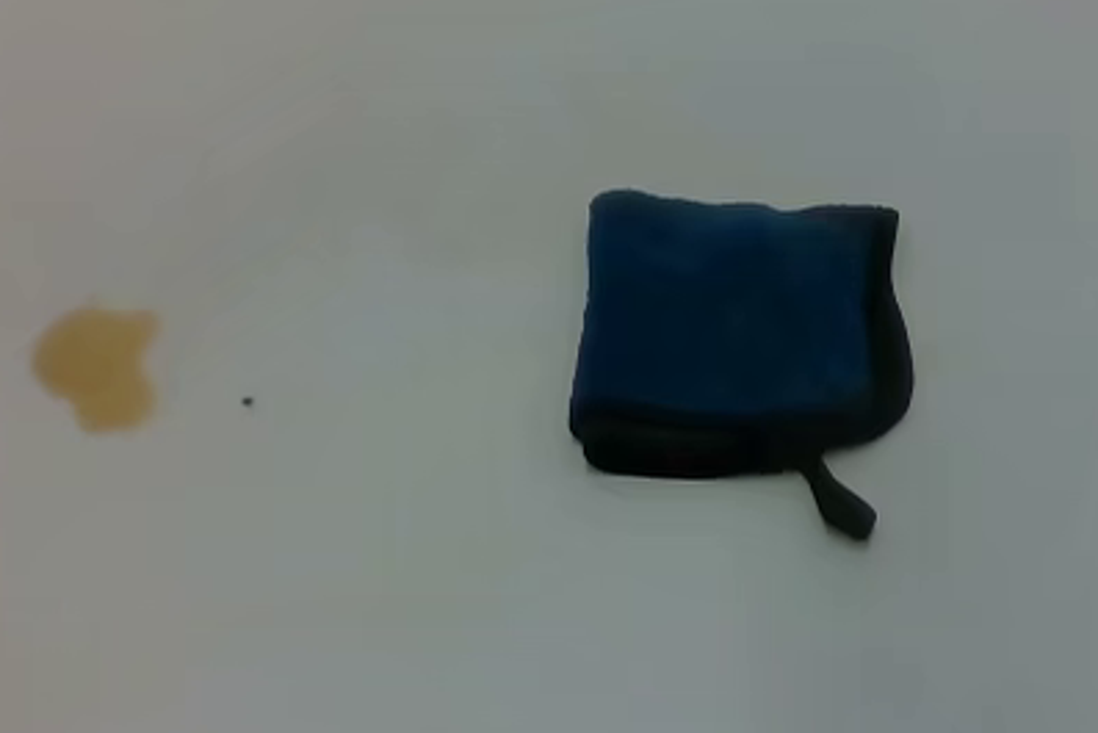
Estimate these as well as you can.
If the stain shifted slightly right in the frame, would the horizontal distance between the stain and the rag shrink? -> yes
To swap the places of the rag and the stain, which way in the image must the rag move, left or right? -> left
